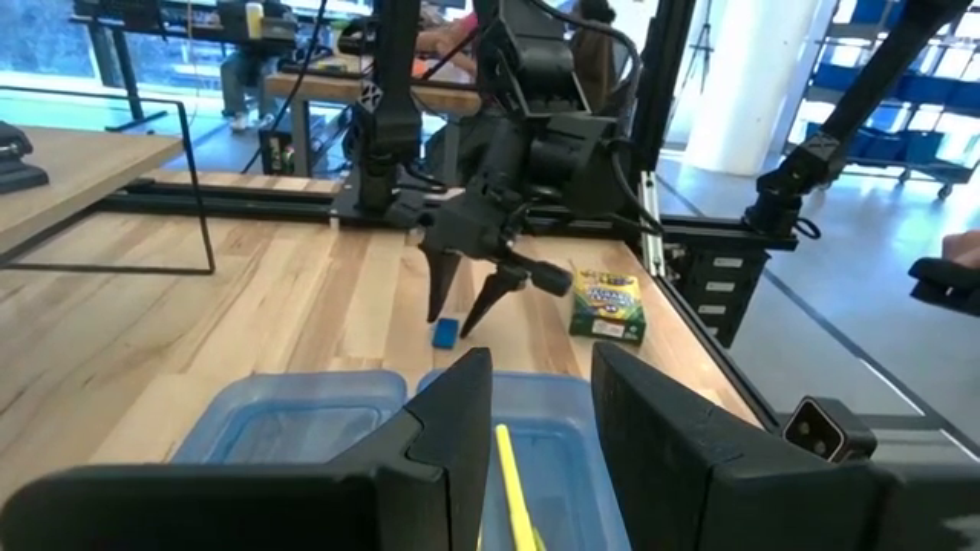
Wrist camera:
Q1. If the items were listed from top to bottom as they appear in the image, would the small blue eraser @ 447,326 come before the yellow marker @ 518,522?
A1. yes

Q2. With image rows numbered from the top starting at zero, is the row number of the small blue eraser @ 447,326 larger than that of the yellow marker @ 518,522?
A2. no

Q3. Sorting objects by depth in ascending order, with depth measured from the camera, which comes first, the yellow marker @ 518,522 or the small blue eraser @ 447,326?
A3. the yellow marker

